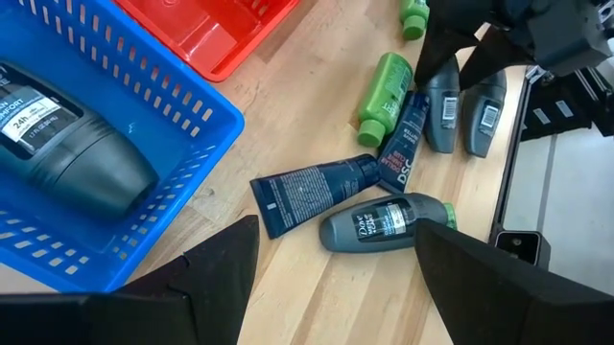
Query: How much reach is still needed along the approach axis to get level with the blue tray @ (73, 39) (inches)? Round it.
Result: 4 in.
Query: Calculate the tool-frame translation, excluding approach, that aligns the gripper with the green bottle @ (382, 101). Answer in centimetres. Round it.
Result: 6 cm right, 2 cm up.
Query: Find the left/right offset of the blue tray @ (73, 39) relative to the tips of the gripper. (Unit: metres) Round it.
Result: 0.15 m left.
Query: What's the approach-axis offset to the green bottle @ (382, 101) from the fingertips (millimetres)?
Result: 194 mm.
